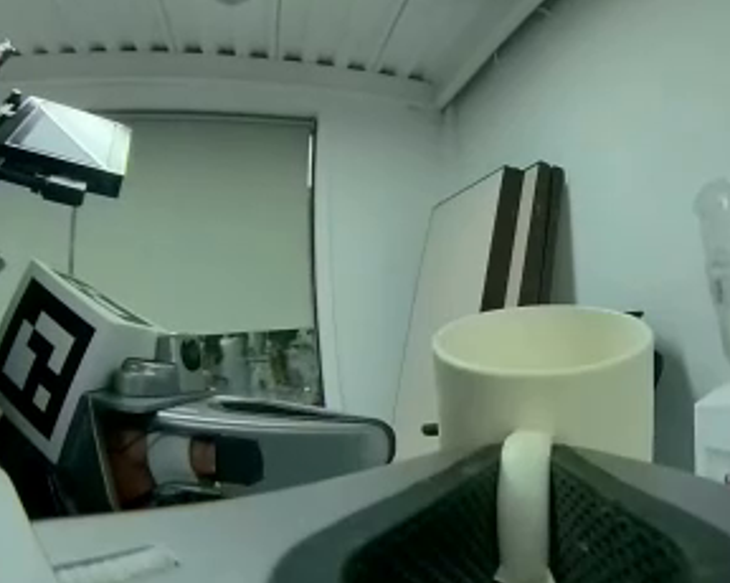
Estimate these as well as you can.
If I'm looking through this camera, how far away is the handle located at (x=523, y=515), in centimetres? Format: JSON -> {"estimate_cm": 9.1}
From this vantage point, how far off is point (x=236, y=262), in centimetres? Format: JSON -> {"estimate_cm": 269.9}
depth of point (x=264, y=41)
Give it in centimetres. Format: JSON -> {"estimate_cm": 235.1}
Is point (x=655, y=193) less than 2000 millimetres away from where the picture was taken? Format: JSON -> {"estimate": true}
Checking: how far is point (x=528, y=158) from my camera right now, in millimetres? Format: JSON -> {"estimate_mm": 1852}
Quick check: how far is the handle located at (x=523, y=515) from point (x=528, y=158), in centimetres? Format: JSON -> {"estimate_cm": 208.8}
